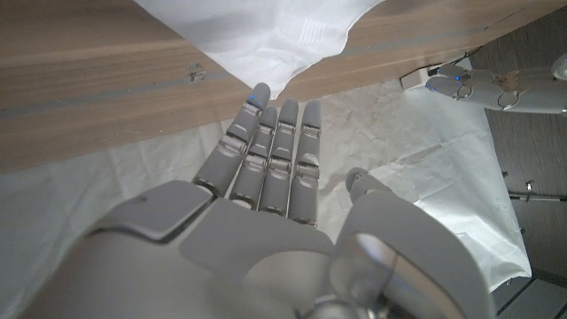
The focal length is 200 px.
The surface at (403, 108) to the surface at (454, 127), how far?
23.1 cm
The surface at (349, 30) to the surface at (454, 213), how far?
68.1 cm
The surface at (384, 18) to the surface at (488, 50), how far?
186.2 cm
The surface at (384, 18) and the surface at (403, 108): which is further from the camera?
the surface at (403, 108)
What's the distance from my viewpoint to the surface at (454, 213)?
64.6 cm
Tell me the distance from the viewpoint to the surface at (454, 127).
72.6 cm
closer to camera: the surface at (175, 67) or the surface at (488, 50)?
the surface at (175, 67)
